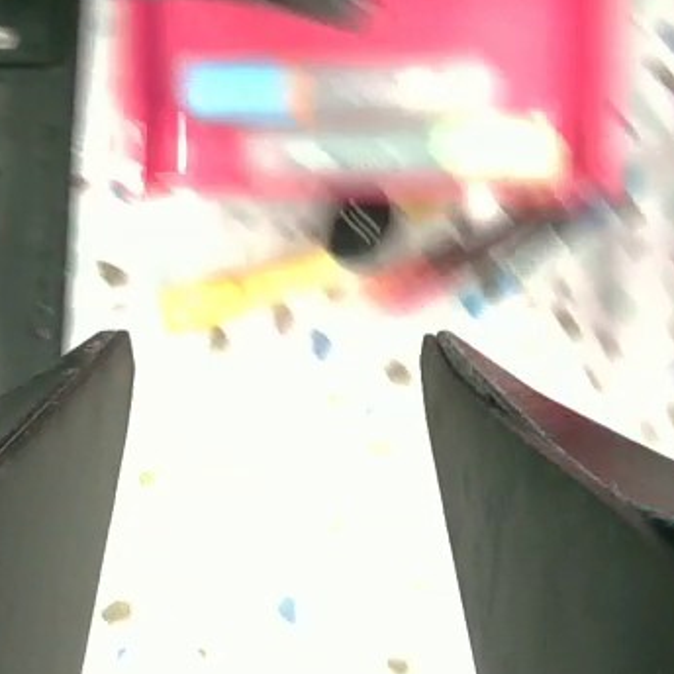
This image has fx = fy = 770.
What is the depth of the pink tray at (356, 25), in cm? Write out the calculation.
Actual size ≈ 17.6 cm
Edges: (121, 29), (621, 21)
Size in the image = sqrt((621 - 121)^2 + (29 - 21)^2) = 500 px
Depth = focal length * actual size / size in the image = 770 * 17.6 / 500 = 27.1 cm
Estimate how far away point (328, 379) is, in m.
0.405
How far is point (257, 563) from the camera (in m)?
0.395
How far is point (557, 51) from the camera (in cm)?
28.8
